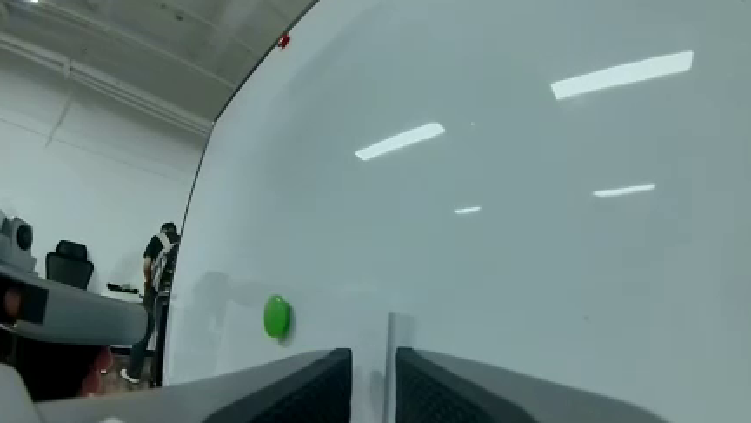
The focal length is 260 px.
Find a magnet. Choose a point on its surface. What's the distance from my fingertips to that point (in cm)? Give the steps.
Where the fingertips would meet: pixel (357, 338), depth ≈ 10.7 cm
Magnet: pixel (275, 317), depth ≈ 16.8 cm
Forward = object depth - fingertip depth = 16.8 - 10.7 = 6.1 cm
Right of the fingertips ≈ -6.1 cm
Down from the fingertips ≈ 1.8 cm
Total distance = sqrt(forward^2 + right^2 + down^2) = sqrt(6.1^2 + (-6.1)^2 + 1.8^2) = 8.8 cm
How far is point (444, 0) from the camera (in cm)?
14.4
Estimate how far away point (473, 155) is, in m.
0.105
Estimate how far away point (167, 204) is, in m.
2.504
